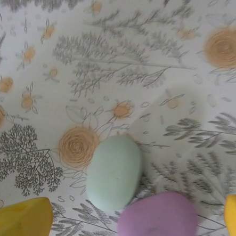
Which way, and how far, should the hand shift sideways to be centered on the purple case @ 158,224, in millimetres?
Right by 15 millimetres.
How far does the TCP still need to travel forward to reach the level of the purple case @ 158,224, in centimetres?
3.3 centimetres.
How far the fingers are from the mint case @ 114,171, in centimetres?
7.1 centimetres.
